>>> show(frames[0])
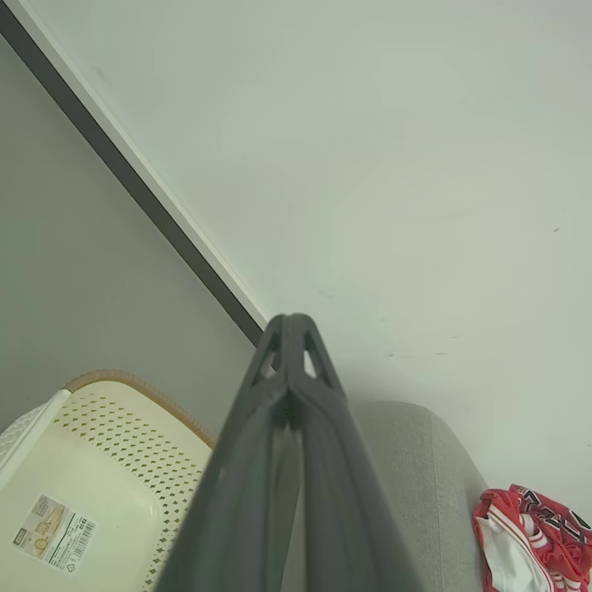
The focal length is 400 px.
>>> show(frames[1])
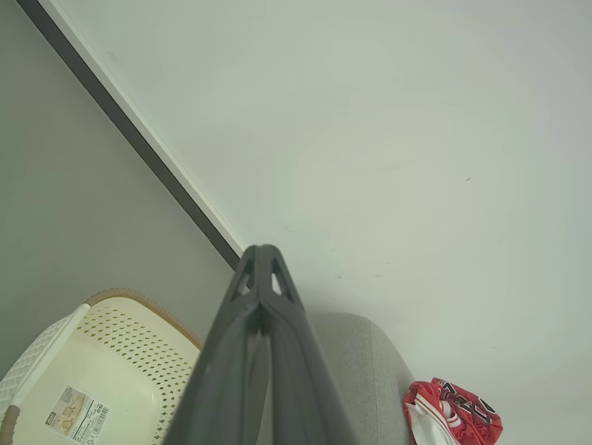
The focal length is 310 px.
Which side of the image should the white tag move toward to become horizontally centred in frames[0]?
Right.
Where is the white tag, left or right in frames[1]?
Left.
